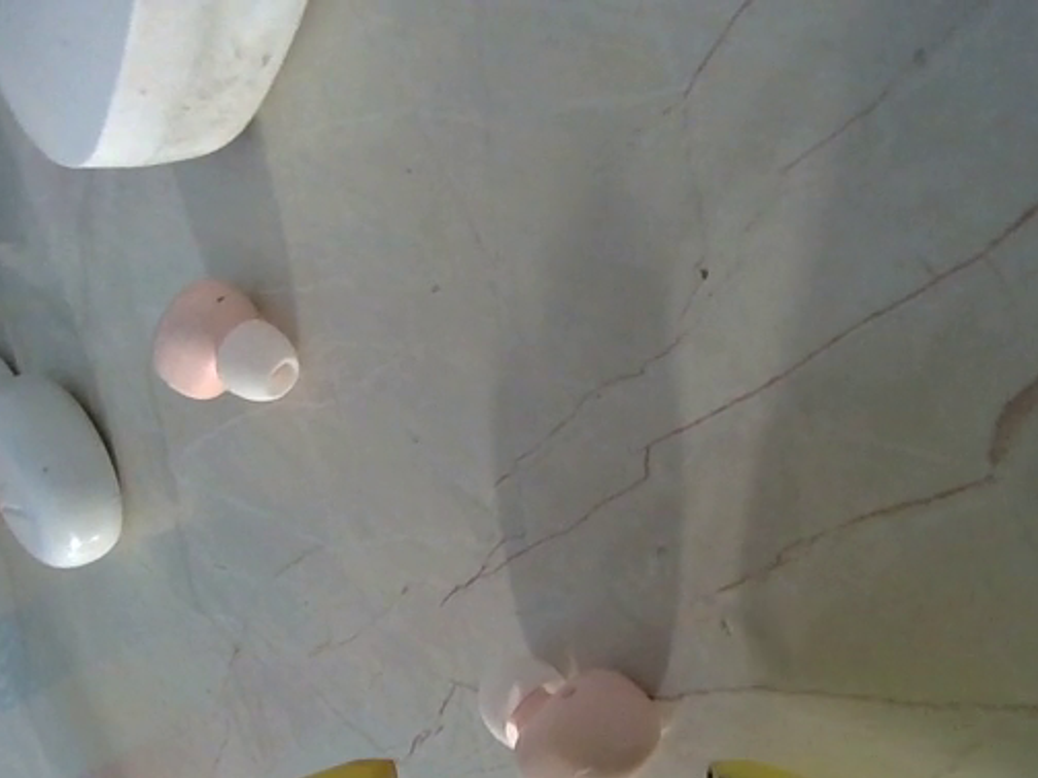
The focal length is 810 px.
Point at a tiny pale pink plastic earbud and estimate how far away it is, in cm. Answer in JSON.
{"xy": [215, 348], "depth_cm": 12.4}
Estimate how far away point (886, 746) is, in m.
0.082
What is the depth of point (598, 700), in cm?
10.0
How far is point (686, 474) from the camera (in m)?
0.086
